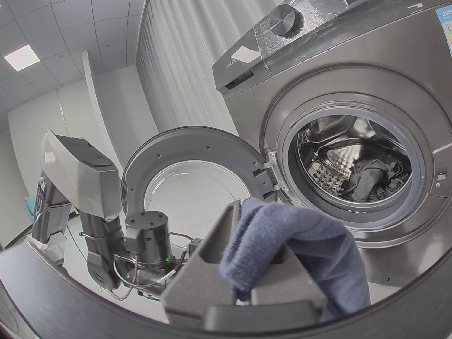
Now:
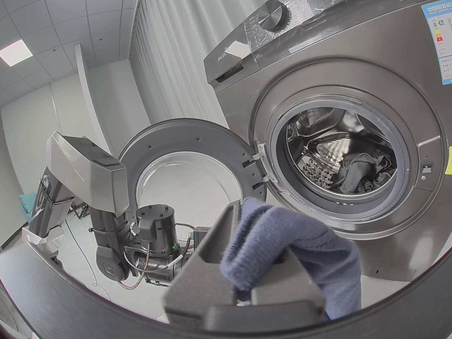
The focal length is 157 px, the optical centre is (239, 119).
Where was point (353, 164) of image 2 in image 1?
[365, 170]
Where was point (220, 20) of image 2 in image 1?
[228, 28]
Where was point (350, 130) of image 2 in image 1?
[361, 136]
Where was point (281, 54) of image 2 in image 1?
[293, 60]
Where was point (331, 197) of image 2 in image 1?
[344, 205]
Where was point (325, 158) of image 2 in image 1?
[335, 164]
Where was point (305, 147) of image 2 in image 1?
[315, 154]
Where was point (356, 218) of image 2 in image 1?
[369, 226]
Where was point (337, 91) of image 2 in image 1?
[352, 98]
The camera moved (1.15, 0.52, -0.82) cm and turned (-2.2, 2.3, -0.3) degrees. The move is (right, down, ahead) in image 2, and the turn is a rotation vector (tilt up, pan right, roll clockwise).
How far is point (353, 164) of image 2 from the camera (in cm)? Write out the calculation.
Match in image 1: (365, 170)
Lens distortion: too large to triangulate
Depth ≈ 42.9 cm
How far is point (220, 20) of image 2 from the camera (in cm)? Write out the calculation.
Match in image 1: (228, 28)
Lens distortion: too large to triangulate
Depth ≈ 101.8 cm
